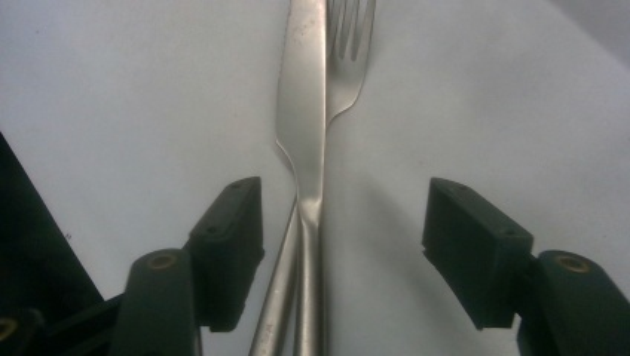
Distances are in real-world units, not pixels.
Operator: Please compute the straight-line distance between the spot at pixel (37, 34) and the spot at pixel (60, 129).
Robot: Approximately 2.2 inches.
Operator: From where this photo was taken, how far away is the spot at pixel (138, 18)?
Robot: That's 6.6 inches.
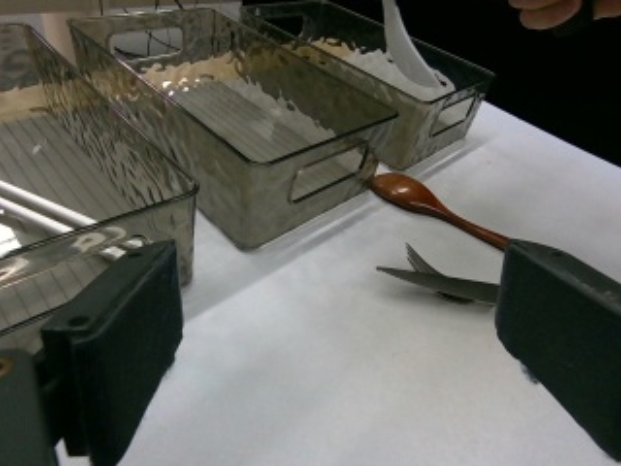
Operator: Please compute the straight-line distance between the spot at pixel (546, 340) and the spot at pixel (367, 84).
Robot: Approximately 13.9 inches.
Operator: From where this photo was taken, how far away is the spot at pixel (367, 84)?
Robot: That's 15.6 inches.
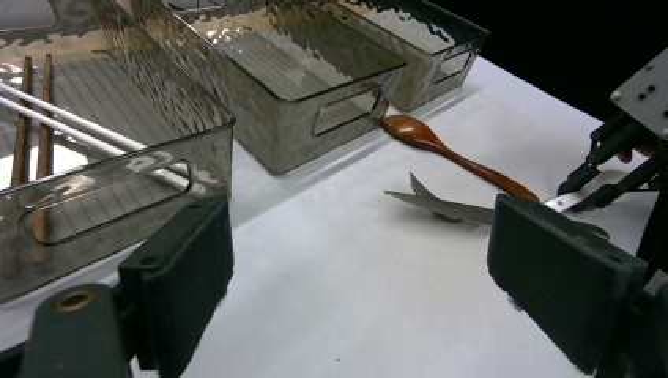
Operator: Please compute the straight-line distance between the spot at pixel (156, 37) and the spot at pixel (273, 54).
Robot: Approximately 5.5 inches.
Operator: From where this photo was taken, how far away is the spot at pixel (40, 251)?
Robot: That's 7.0 inches.
